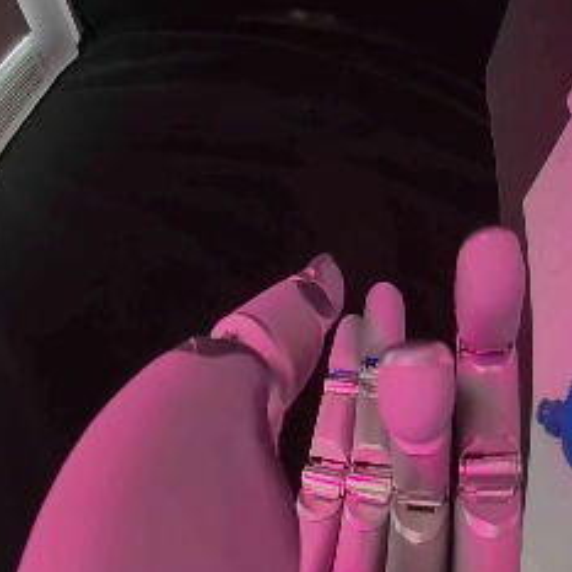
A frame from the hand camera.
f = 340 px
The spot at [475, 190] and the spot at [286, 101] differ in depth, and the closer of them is the spot at [475, 190].
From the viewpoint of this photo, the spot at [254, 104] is 94 centimeters away.
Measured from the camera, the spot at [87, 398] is 61 centimeters away.
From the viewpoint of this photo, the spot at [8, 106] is 111 centimeters away.
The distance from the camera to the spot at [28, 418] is 59 centimeters.
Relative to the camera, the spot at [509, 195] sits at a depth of 40 centimeters.
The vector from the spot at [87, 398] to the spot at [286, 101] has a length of 80 centimeters.
